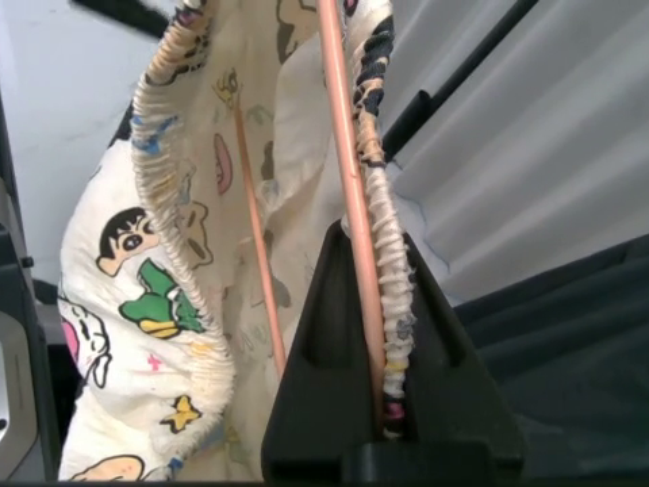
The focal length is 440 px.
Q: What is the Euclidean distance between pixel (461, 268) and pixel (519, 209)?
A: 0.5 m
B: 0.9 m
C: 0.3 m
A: C
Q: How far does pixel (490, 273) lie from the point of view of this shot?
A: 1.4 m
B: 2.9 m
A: A
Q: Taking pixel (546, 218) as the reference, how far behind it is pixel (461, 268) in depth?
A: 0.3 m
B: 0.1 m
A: A
